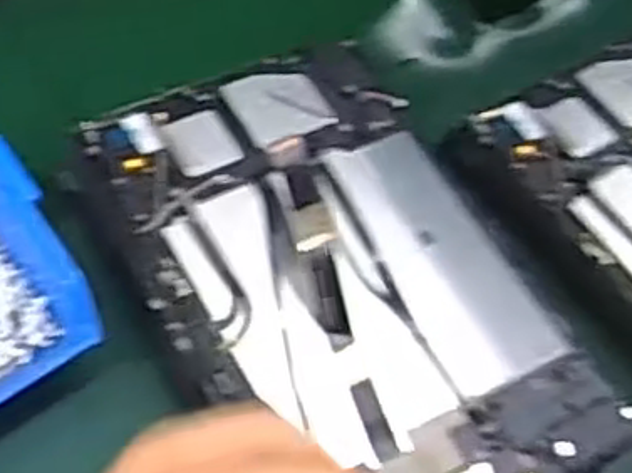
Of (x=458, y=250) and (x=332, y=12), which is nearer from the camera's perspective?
(x=458, y=250)

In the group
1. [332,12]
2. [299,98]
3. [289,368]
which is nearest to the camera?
[289,368]

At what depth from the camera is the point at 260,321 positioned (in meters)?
0.469

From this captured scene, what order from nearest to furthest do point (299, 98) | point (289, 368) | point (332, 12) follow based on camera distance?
point (289, 368) < point (299, 98) < point (332, 12)

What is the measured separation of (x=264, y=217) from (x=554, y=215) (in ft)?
0.481

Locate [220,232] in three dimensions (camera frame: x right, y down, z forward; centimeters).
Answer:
(-4.3, -0.2, 48.6)

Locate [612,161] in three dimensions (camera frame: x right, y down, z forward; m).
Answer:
(0.148, -0.038, 0.565)

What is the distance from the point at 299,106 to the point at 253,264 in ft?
0.301

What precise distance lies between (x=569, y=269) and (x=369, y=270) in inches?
4.51

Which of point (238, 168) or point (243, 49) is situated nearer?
point (238, 168)

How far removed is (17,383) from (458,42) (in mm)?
314

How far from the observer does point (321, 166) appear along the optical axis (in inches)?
19.81

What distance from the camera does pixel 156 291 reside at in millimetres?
478

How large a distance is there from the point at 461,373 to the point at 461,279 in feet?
0.162

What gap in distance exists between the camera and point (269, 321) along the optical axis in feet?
1.541

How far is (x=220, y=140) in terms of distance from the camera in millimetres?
513

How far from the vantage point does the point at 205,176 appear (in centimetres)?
49.1

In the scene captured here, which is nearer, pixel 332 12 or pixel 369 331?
pixel 369 331

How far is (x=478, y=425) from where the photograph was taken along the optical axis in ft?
1.501

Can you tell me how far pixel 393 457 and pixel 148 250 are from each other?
0.138m

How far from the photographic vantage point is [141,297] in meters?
0.478

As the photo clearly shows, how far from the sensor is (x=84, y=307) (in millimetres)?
474

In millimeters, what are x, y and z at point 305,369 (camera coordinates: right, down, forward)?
(-5, 56, 462)
